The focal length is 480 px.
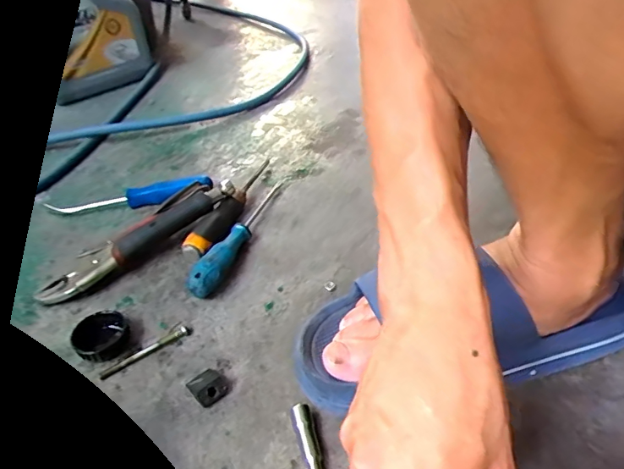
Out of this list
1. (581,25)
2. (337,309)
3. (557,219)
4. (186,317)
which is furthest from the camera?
(186,317)

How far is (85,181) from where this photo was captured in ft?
2.074

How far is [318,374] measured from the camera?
1.078 feet

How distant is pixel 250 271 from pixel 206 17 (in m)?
0.949

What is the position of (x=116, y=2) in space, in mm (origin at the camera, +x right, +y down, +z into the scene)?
(-349, -412, 862)

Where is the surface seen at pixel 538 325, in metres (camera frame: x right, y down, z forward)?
(0.155, 0.062, 0.332)

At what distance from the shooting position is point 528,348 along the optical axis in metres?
0.344

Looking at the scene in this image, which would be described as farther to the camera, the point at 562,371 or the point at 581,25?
the point at 562,371

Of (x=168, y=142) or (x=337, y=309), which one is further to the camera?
(x=168, y=142)

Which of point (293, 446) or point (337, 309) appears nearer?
point (293, 446)

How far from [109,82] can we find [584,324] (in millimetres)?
810

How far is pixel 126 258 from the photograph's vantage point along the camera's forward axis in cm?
47.5

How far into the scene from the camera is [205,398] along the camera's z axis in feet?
1.176

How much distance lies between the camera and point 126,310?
0.442 metres

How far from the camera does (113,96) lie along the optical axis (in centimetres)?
86.2

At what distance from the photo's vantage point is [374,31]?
11.34 inches

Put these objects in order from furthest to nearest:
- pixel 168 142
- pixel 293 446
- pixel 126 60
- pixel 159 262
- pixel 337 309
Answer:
pixel 126 60, pixel 168 142, pixel 159 262, pixel 337 309, pixel 293 446

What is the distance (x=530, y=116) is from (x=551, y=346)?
0.661 feet

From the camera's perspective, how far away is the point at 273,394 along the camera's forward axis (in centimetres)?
36.6

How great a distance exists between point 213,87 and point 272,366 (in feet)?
1.971

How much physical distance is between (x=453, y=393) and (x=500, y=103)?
0.133 metres

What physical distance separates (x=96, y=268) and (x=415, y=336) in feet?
1.112

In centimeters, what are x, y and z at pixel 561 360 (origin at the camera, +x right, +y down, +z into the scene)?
(18.4, 9.3, 35.7)
